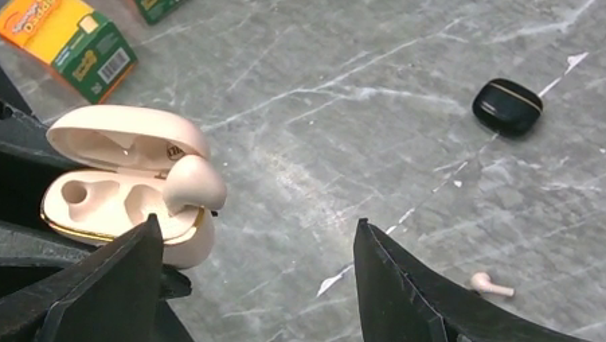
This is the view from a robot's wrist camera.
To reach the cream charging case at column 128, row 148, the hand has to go left.
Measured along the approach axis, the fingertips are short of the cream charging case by 2.8 centimetres.
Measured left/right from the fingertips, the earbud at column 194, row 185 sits 1.7 centimetres left.
